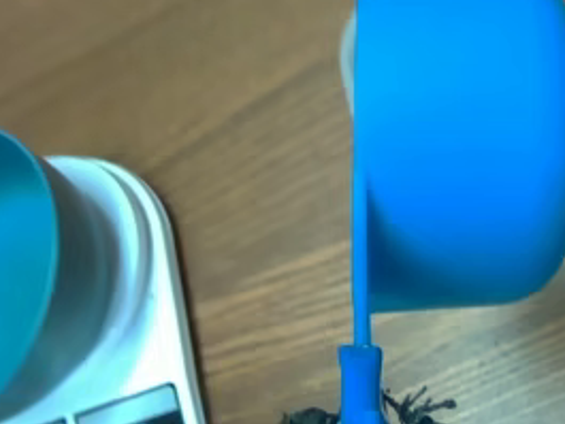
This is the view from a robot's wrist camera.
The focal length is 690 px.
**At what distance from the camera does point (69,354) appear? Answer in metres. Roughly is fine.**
0.37 metres

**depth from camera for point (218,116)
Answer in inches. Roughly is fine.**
18 inches

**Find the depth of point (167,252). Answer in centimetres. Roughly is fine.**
42 centimetres

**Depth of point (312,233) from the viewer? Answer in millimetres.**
407 millimetres

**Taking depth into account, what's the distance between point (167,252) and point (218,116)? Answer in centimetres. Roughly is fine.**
10 centimetres

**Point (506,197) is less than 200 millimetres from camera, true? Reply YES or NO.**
YES

